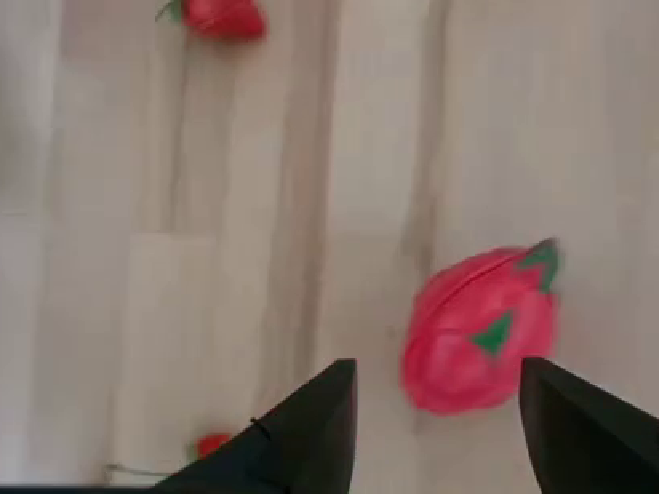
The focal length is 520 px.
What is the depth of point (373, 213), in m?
0.219
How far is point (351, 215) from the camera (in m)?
0.221
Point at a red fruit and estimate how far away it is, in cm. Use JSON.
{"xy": [483, 322], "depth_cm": 16.6}
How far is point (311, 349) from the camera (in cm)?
22.2
